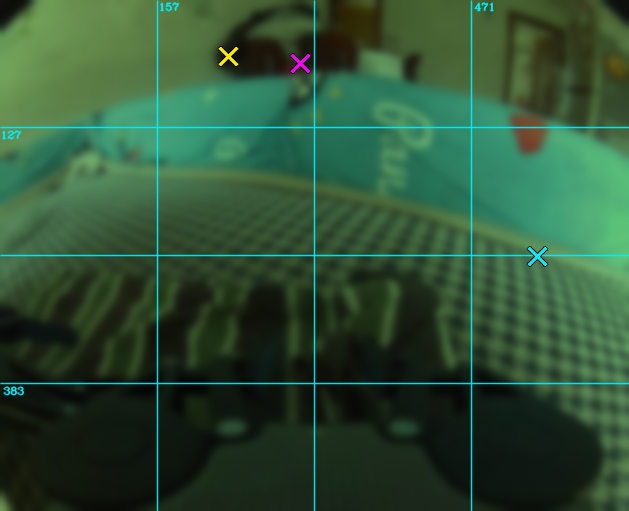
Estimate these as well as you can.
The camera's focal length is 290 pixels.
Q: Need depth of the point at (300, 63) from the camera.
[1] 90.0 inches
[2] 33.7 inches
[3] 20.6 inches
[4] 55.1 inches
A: 4
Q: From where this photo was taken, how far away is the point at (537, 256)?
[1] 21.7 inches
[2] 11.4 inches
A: 2
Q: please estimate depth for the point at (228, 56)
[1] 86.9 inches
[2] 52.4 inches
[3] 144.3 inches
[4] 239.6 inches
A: 2
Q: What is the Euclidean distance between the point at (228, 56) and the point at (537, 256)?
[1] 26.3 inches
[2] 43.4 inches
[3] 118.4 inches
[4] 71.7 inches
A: 4
